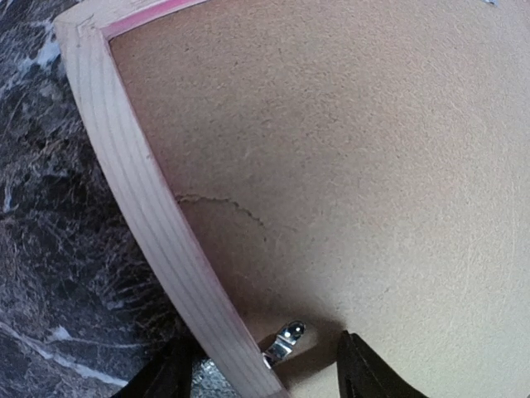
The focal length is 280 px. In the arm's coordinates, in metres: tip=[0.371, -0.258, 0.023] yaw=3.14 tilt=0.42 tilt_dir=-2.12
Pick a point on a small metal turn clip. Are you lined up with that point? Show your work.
Small metal turn clip: pixel (291, 332)
Where the gripper would land: (262, 345)
Error right in the image: about 0.011 m
Error up in the image: about 0.005 m
Image right, in the arm's axes = (cos(yaw), sin(yaw)) = (cos(3.14), sin(3.14)) = (-1.000, 0.002)
Image up, in the arm's axes = (-sin(yaw), cos(yaw)) = (-0.002, -1.000)
Move = error right * image right + error up * image up = 0.011 * (-1.000, 0.002) + 0.005 * (-0.002, -1.000) = (-0.011, -0.005) m
Goal = tip + move = (0.371, -0.258) + (-0.011, -0.005) = (0.360, -0.263) m
Length of the move = sqrt((-0.011)^2 + (-0.005)^2) = 0.012 m
Lined up (within 0.02 m)? 0.012 < 0.02, so yes
